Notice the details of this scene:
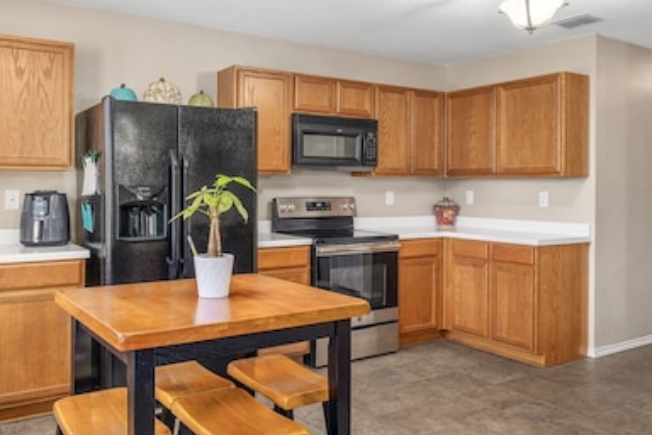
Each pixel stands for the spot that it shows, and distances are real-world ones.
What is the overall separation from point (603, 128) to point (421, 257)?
1.67 metres

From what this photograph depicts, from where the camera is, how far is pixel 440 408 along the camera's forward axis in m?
3.46

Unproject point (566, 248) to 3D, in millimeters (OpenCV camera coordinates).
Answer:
(1732, 224, 4322)

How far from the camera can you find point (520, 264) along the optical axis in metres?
4.29

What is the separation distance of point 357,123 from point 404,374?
1.92 metres

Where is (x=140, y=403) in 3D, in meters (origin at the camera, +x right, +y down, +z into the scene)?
(-0.47, 0.47, 1.55)

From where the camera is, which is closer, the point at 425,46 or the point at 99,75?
the point at 99,75

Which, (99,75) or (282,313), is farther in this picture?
(99,75)

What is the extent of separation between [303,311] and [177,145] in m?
2.04

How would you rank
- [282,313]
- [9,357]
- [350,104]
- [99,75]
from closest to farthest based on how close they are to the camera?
[282,313] → [9,357] → [99,75] → [350,104]

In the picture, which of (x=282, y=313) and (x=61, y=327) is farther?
(x=61, y=327)

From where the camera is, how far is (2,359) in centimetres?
321

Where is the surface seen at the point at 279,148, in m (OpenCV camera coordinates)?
(-0.34, -0.50, 4.40)

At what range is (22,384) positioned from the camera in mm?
3271

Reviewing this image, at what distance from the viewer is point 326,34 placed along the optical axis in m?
4.54

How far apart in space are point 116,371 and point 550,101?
3.42 m

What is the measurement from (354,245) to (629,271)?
7.10 feet

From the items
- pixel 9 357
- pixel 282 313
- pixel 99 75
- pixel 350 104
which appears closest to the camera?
pixel 282 313

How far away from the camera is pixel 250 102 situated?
13.9 feet

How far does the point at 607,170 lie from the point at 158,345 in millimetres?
3929

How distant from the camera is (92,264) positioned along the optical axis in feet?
11.6

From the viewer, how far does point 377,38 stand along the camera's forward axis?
182 inches

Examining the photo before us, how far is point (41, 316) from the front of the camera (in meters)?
3.30
